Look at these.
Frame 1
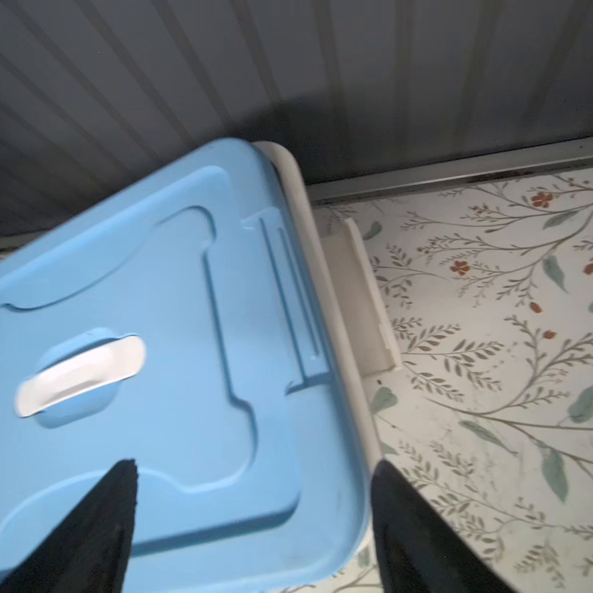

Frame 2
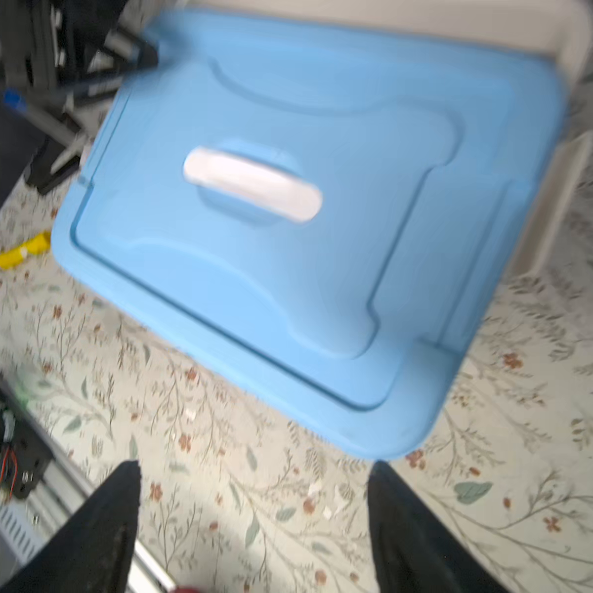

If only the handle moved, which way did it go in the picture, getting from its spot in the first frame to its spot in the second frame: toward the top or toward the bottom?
Toward the top.
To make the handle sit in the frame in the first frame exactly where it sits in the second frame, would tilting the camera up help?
No.
